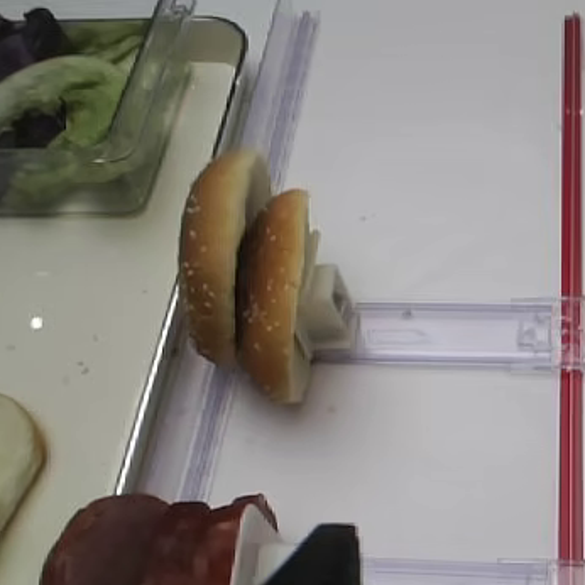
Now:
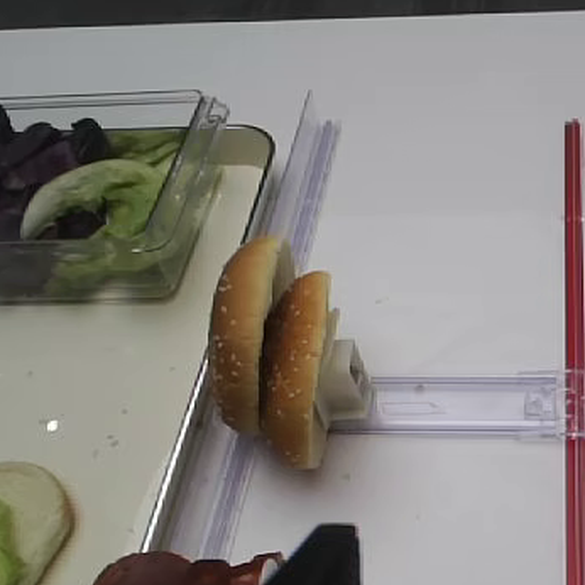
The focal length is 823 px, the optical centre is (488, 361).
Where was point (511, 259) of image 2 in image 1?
[505, 173]
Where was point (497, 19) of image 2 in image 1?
out of view
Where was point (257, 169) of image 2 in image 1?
[229, 67]
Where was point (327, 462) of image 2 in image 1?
[310, 394]
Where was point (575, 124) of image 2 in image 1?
[575, 19]
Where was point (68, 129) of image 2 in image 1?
[20, 20]
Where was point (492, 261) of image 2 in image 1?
[485, 175]
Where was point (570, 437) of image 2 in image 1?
[565, 369]
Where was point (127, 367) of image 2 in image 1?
[95, 288]
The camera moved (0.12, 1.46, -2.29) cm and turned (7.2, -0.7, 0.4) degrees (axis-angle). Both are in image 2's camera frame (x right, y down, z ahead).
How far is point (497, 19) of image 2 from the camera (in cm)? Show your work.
Same point in image 1: out of view, so can't triangulate
Depth by eye ≈ 63.5 cm
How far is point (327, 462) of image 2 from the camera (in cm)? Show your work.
Same point in image 1: (310, 394)
Lens distortion: small
Without the rotation = (310, 394) rotated by (-7.2, 0.7, -0.4) degrees = (319, 500)
Disparity in y = 500 − 462 = 38 px
Pixels from centre = 500 − 361 = 139 px
Depth = (focal length × move down − pixels from centre × move ahead) / disparity = (823 × 1.46 − 139 × (-2.29)) / 38 = (1201.58 − (-318.31)) / 38 = 1519.89 / 38 = 40.0 cm
